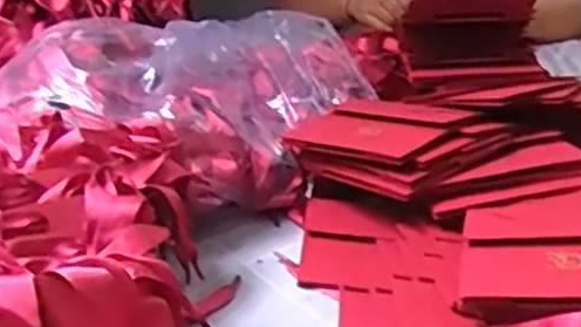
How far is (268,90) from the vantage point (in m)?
0.924

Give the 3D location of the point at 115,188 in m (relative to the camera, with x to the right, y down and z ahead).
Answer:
(-0.119, 0.017, 0.559)

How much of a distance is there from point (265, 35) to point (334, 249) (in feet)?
1.167

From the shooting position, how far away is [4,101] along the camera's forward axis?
0.735 m

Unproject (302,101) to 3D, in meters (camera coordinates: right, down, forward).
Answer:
(0.012, -0.063, 0.850)

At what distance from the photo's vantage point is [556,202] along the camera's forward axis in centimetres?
67.4

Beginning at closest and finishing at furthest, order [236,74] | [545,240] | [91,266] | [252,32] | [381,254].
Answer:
[91,266] → [545,240] → [381,254] → [236,74] → [252,32]

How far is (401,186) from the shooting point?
698 mm

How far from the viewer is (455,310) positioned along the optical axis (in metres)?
0.586

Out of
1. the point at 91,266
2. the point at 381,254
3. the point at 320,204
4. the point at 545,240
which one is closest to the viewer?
the point at 91,266

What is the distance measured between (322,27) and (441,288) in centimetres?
44.2

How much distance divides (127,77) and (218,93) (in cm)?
9.5

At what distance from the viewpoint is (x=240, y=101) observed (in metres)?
0.833

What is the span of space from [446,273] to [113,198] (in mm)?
257

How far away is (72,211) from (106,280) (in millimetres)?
118

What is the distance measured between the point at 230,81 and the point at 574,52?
2.210 ft

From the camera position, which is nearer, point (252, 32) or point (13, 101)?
point (13, 101)

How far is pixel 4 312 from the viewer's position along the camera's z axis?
41.8 centimetres

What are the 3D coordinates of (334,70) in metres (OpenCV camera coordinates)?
(0.048, -0.101, 0.913)

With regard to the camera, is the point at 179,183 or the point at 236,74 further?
the point at 236,74

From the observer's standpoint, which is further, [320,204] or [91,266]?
[320,204]

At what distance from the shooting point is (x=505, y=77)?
869 millimetres

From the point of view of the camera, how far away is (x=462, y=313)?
23.05 inches
